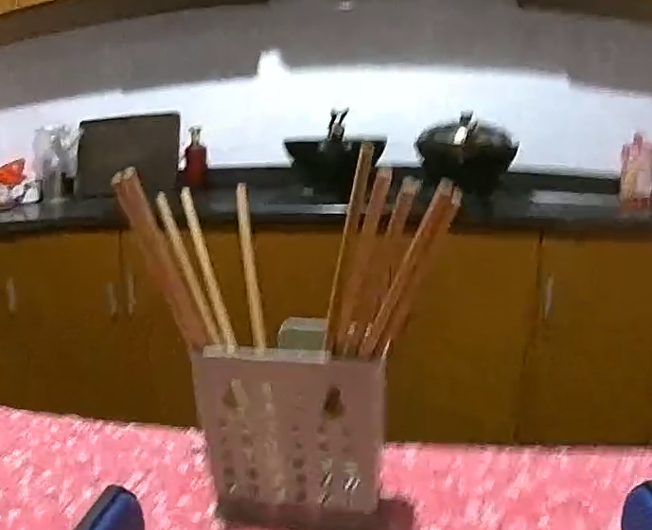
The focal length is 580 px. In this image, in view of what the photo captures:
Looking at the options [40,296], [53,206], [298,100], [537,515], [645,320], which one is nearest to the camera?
[537,515]

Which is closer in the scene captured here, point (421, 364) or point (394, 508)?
point (394, 508)

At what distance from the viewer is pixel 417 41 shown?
6.406ft

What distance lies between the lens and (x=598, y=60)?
188.8cm

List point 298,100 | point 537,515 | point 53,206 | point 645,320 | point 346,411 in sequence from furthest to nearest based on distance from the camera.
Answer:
point 298,100
point 53,206
point 645,320
point 537,515
point 346,411

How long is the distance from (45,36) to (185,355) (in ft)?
4.93

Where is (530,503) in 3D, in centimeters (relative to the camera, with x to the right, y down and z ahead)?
(16.7, 19.5, 43.0)

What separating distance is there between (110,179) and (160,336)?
0.78 metres

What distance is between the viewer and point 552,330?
150.6cm

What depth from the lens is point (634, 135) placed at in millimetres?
1855

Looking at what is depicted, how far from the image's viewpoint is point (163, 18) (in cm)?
202.5

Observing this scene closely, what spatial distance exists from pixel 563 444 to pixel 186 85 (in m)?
1.78

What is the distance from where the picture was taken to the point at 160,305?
1.59 metres

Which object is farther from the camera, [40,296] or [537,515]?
[40,296]

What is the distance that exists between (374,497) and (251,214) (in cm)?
119.0

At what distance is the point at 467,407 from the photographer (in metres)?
1.57

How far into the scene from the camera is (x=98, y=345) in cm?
163.5

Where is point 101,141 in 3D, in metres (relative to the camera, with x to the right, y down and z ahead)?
(-0.852, -0.480, 2.064)

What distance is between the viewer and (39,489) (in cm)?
44.8

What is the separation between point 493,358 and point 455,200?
4.332 ft

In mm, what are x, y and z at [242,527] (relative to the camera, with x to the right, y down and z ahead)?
(-67, 199, 411)

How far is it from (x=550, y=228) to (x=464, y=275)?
0.27 m

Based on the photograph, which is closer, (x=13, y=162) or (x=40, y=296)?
(x=40, y=296)
